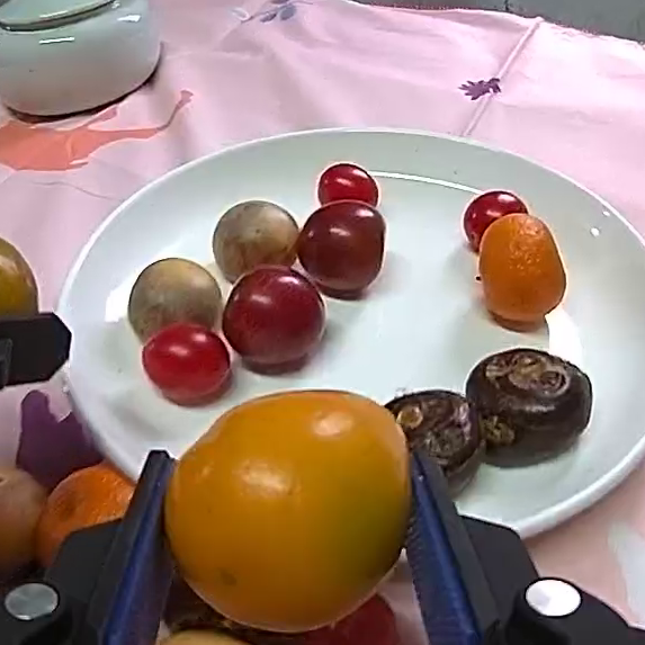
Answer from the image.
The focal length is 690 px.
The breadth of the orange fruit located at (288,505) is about 3.8 cm.
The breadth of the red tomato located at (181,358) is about 3.0 cm.
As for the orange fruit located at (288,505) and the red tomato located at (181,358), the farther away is the red tomato.
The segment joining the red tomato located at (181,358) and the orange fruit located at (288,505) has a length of 16.4 cm.
